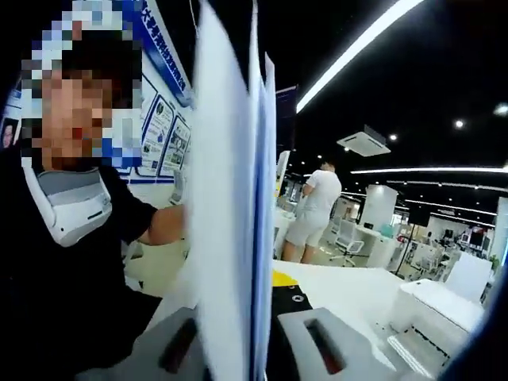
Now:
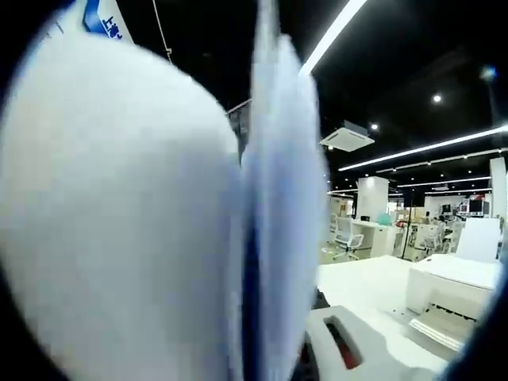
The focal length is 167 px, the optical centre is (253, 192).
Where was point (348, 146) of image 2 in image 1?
[364, 151]
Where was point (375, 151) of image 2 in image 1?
[390, 161]
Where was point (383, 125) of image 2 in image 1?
[402, 137]
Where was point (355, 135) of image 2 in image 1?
[373, 141]
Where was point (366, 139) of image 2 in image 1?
[383, 147]
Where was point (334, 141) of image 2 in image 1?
[351, 143]
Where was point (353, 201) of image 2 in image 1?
[360, 206]
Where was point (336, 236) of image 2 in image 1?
[337, 238]
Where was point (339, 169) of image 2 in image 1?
[351, 171]
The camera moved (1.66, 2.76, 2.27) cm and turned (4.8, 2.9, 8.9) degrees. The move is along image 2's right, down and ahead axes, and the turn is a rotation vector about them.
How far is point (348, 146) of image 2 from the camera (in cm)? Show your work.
Match in image 1: (364, 151)
Lens distortion: too large to triangulate
Depth by eye ≈ 323.2 cm
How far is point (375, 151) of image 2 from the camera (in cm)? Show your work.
Match in image 1: (390, 161)
Lens distortion: too large to triangulate
Depth by eye ≈ 356.4 cm
